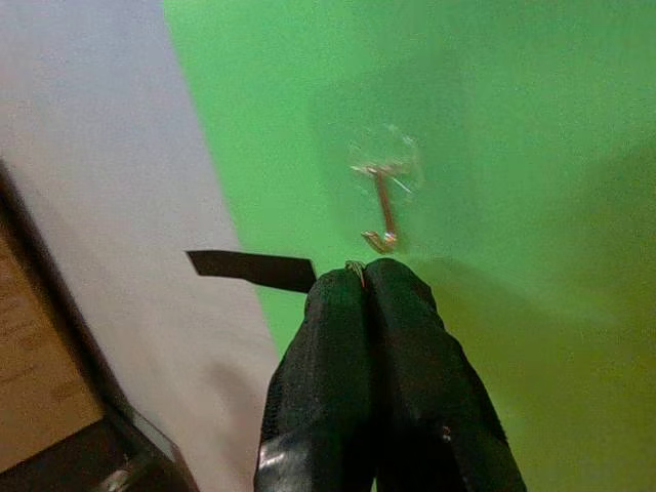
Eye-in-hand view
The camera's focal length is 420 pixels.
How far does the camera sit from the point at (39, 347)? Measure in millimeters. Digits only.
557
How far into the scene is the point at (482, 280), counting from the camera? Measure in millimeters. Digits only.
107
Depth of the point at (408, 368) from the viewer? Measure in millimeters. Digits only.
63
Would you say the point at (214, 367) is behind the point at (649, 255), depth-wise, from the camera's view?
yes
How much distance separates the camera from the point at (229, 362)? Measure in millimeters. Digits only.
276
